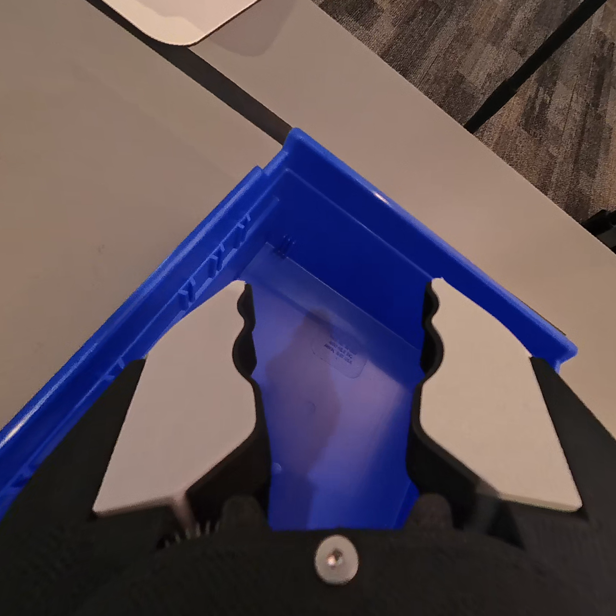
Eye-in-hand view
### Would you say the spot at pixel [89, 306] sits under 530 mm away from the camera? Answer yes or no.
Yes

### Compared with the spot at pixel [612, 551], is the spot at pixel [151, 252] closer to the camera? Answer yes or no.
No

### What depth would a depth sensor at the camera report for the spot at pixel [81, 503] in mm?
Approximately 65 mm

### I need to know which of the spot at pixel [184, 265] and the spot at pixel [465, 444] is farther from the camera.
The spot at pixel [184, 265]

